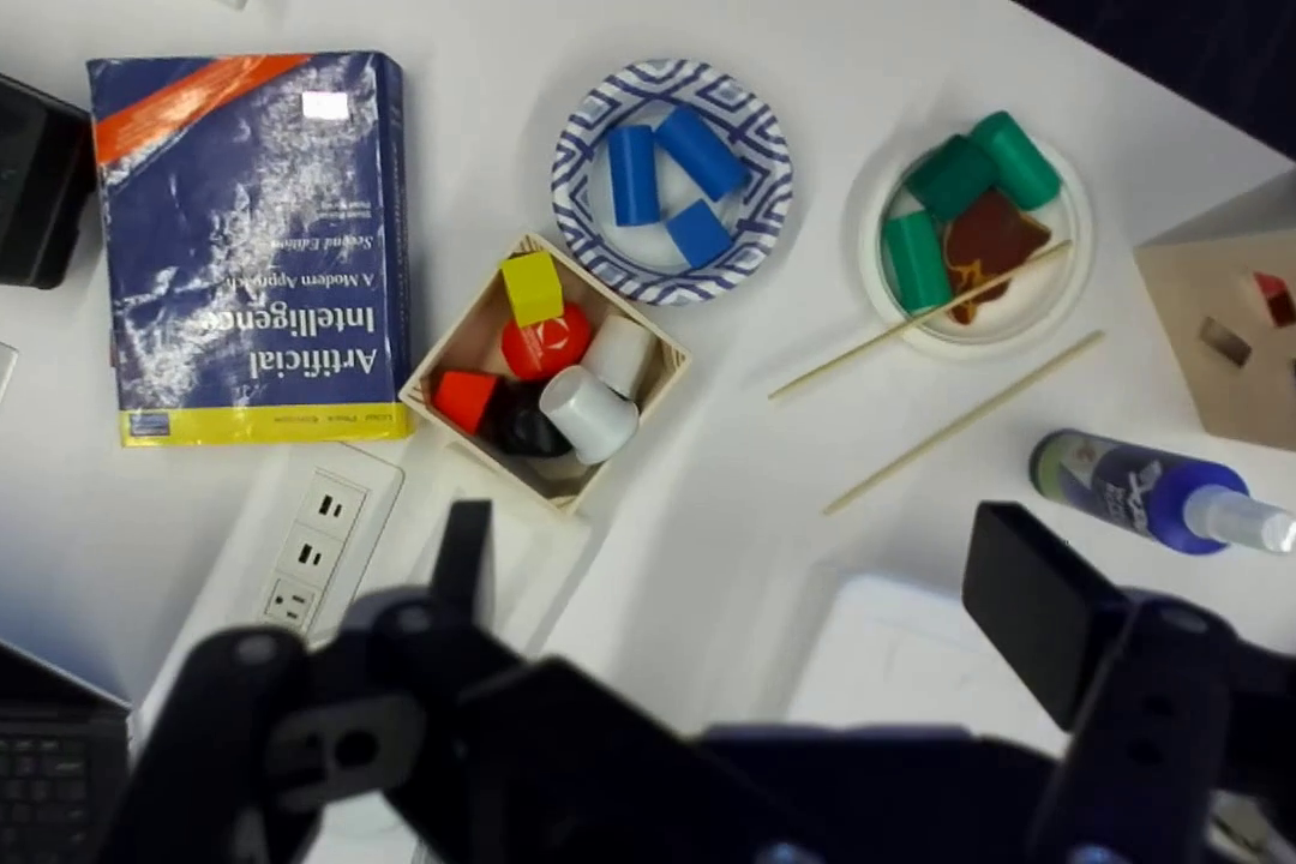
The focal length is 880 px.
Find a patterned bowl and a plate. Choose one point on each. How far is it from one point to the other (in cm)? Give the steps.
Patterned bowl: pixel (772, 180), depth: about 56.0 cm
Plate: pixel (1072, 259), depth: about 57.9 cm
Gap in the image plane: about 20.7 cm
Depth gap = 57.9 - 56.0 = 1.9 cm
Straight-line distance = sqrt(gap in the image plane^2 + depth gap^2) = sqrt(20.7^2 + 1.9^2) = 20.8 cm
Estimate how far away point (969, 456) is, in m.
0.61
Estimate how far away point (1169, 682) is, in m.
0.10
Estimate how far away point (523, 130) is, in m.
0.59
